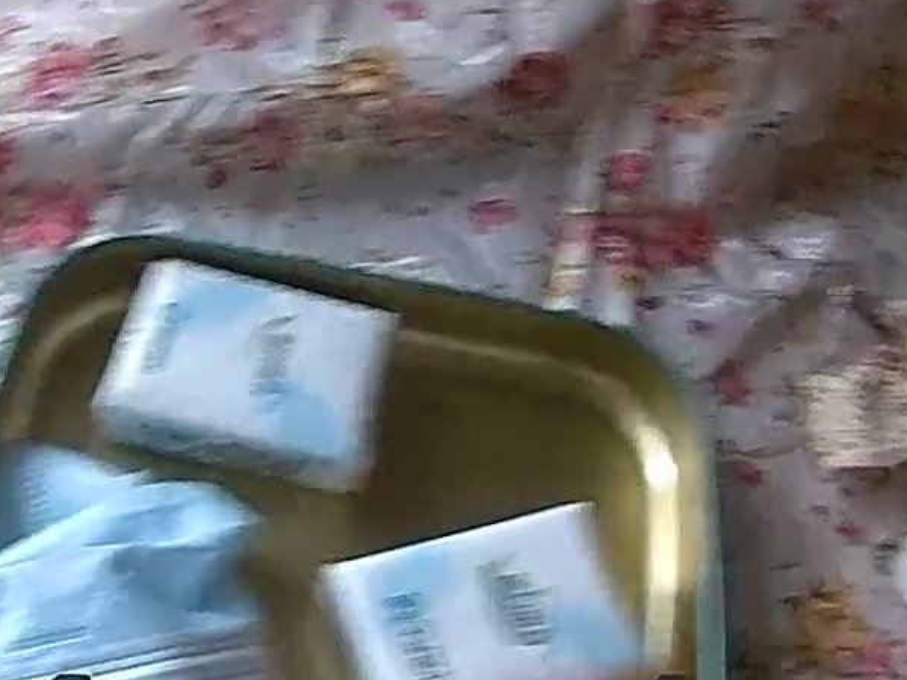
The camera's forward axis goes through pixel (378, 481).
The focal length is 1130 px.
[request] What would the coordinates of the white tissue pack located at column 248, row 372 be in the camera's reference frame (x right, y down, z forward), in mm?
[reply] -36, -17, 297
